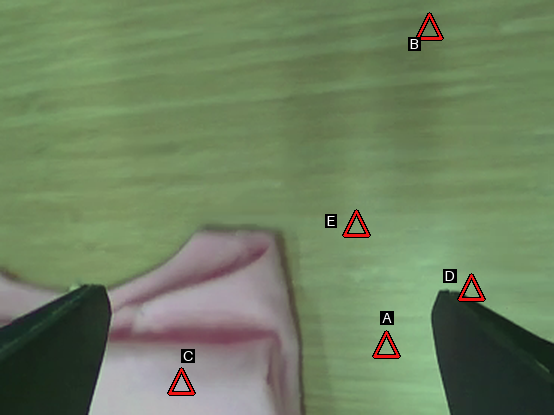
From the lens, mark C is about 287 mm away.
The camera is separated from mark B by 250 mm.
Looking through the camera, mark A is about 284 mm away.
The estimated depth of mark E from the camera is 277 mm.
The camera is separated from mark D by 265 mm.
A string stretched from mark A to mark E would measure 62 mm.
